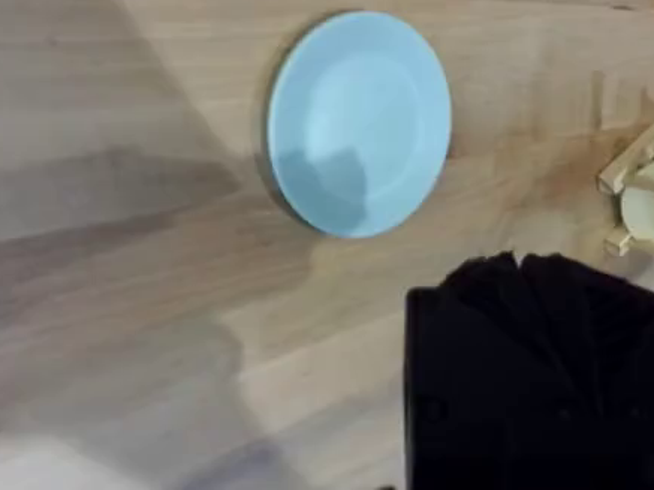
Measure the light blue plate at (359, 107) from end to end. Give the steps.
Physical size ≈ 11.4 cm
Edge pixels: (358, 12), (358, 236)
Size in pixels = 236 - 12 = 224 px
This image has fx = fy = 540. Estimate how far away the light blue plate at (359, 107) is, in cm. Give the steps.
Distance = focal length * physical size / size in pixels = 540 * 11.4 / 224 = 27.5 cm
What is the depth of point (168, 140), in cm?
23.0
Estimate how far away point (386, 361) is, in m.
0.350
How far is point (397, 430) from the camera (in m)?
0.376
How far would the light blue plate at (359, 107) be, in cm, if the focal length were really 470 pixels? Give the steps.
Distance = focal length * physical size / size in pixels = 470 * 11.4 / 224 = 23.9 cm
